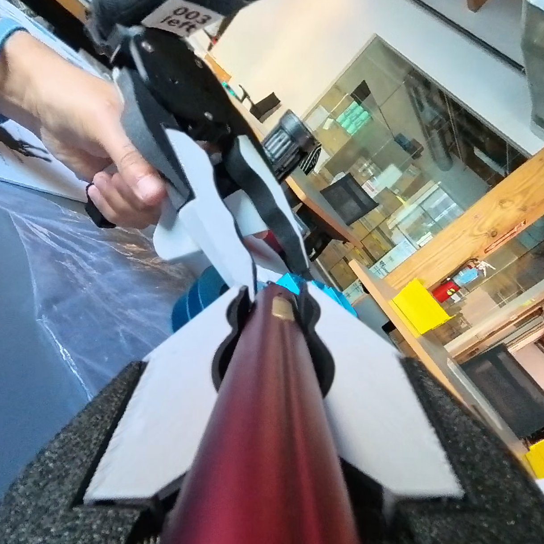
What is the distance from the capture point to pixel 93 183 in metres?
0.26

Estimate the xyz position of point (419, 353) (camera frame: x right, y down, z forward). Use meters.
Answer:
(0.525, 0.304, 1.232)

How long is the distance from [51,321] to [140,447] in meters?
0.18

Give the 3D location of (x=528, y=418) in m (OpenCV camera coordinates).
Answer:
(1.276, 0.745, 1.668)

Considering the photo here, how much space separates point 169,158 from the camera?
0.19 m

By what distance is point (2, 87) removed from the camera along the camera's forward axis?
0.25 metres

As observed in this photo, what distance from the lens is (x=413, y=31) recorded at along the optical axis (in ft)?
16.26

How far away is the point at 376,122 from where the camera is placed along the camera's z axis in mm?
5032

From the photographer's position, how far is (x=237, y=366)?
8.0 cm

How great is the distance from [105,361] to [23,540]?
7.02 inches

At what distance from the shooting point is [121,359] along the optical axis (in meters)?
0.23

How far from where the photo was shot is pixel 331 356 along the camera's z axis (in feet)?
0.30

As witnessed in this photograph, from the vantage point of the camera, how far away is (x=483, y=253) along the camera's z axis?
2.53 metres

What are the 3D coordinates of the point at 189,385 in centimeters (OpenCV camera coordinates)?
(-2.0, 2.8, 8.3)
